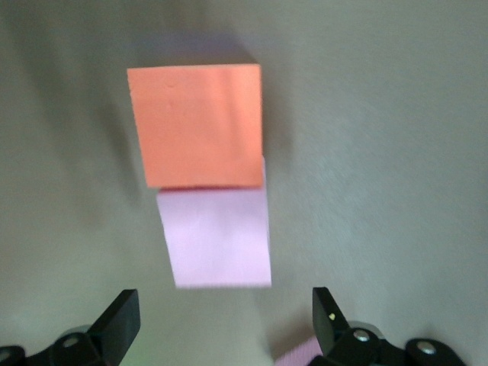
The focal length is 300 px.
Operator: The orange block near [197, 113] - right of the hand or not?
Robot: no
